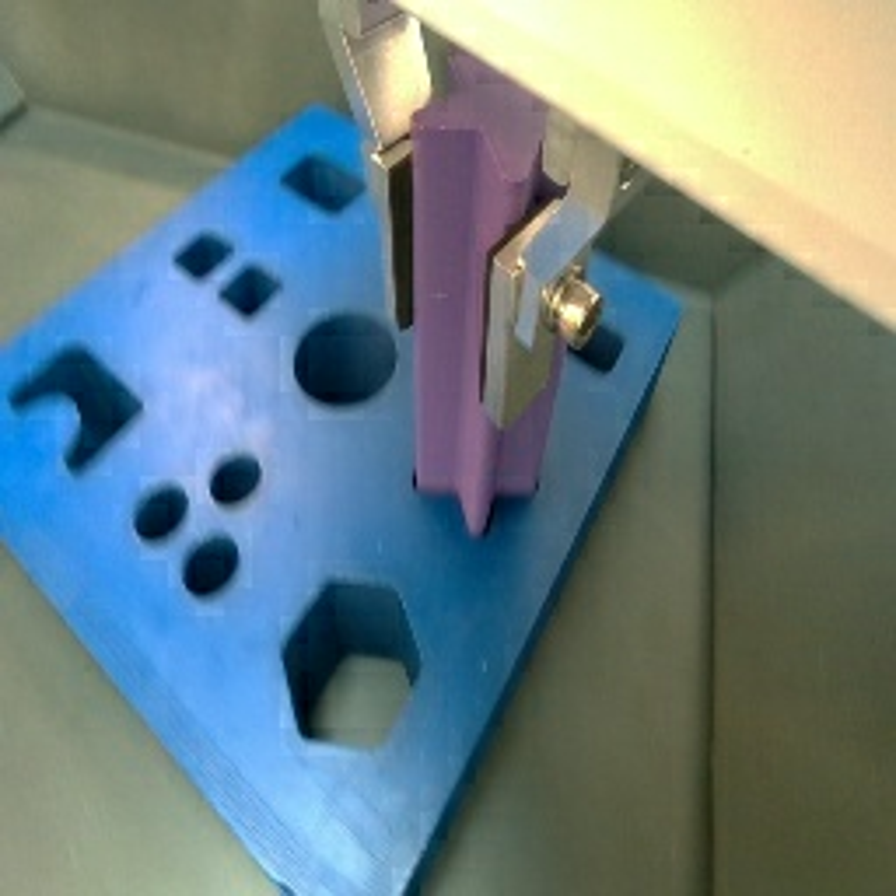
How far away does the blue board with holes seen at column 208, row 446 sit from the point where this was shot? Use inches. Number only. 8.1
